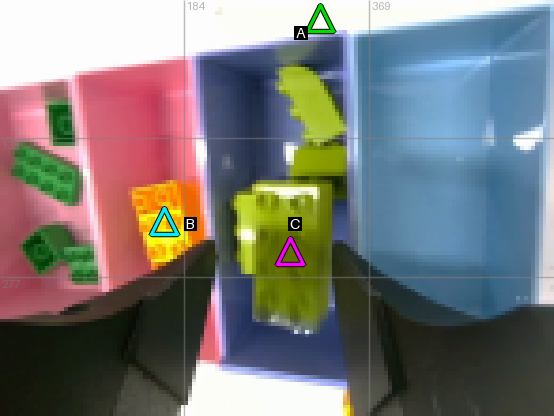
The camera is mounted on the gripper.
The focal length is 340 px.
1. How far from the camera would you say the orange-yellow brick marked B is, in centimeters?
About 20.1 centimetres.
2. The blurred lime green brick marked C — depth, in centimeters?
About 16.5 centimetres.
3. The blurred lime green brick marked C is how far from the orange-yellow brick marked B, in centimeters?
About 8.3 centimetres.
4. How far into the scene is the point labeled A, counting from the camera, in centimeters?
About 20.8 centimetres.
